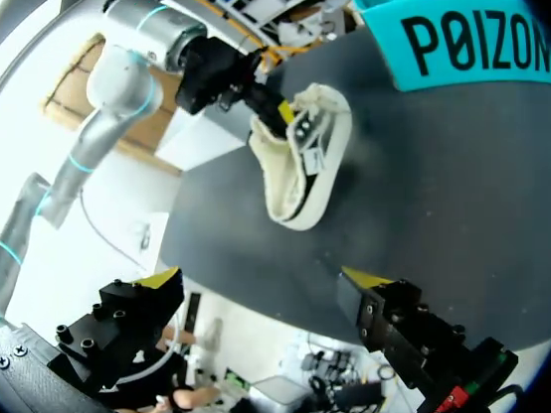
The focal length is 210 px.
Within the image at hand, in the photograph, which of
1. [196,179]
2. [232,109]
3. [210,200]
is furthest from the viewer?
[196,179]

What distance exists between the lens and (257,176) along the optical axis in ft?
1.452

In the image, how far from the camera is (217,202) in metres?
0.518

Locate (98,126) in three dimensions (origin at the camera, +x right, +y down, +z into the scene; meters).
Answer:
(-0.284, -0.128, 0.234)

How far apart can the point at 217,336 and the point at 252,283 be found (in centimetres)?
138.0

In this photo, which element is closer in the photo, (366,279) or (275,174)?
(366,279)

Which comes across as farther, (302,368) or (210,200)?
(302,368)

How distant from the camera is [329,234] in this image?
0.285m

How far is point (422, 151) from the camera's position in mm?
225

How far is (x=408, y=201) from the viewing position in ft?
0.733

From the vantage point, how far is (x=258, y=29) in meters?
1.771

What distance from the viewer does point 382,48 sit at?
206 millimetres

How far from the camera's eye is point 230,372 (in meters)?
1.147

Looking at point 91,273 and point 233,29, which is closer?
point 91,273

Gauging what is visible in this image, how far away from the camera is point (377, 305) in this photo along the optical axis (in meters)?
0.067

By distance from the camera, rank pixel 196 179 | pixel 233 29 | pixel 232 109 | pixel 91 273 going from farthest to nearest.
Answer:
pixel 233 29
pixel 91 273
pixel 196 179
pixel 232 109

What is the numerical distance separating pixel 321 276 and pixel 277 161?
18.5cm

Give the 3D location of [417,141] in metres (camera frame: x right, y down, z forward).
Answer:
(0.197, -0.086, 0.233)

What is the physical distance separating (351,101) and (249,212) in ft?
0.962

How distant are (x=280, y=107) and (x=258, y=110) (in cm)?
3.5

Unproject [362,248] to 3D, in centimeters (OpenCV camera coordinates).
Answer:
(11.0, 5.3, 24.6)

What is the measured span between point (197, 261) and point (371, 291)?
489mm

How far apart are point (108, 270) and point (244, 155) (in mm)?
1383
